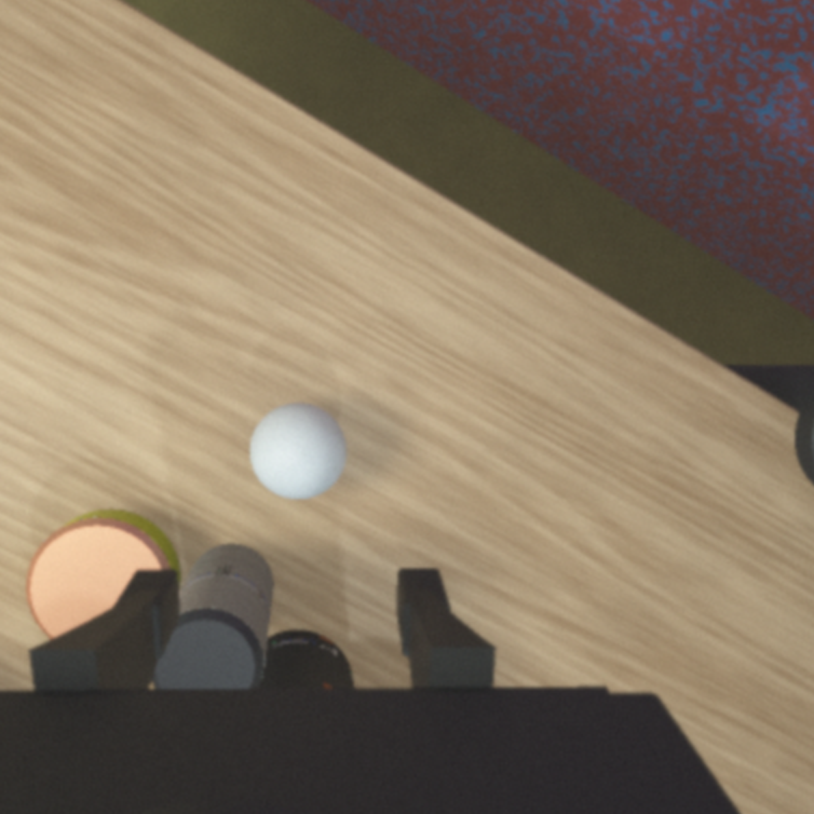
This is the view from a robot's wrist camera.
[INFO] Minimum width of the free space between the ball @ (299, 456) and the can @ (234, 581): 0.043m
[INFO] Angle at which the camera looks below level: 81°
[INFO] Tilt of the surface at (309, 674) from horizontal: 90°
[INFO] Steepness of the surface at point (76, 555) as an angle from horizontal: 0°
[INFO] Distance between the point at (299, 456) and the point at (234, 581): 0.076m
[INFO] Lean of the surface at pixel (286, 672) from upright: 0°
